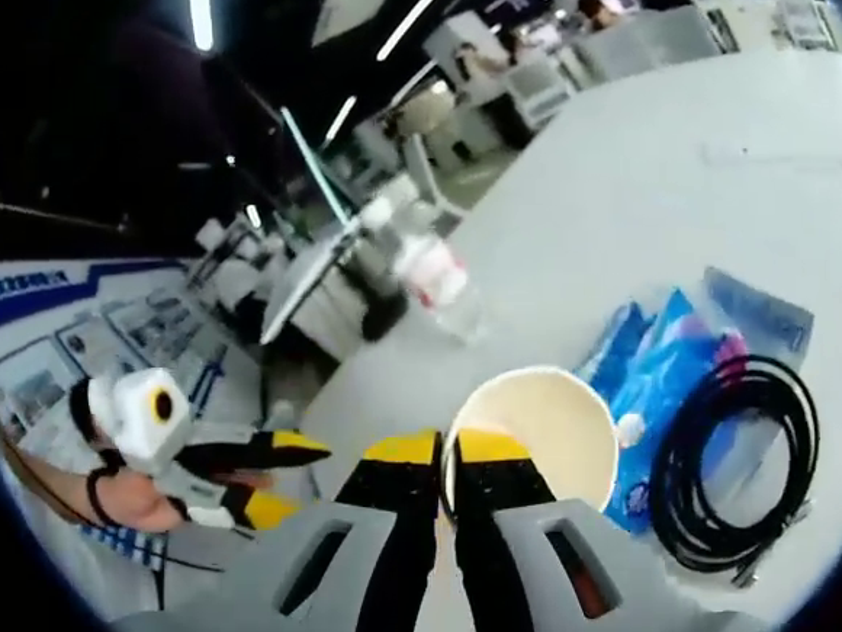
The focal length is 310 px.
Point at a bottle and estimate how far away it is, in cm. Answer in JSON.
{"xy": [426, 265], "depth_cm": 27.2}
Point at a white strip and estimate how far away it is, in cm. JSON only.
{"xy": [394, 42], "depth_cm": 301.8}
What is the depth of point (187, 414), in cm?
17.4
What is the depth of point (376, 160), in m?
4.10
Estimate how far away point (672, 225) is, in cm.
23.0
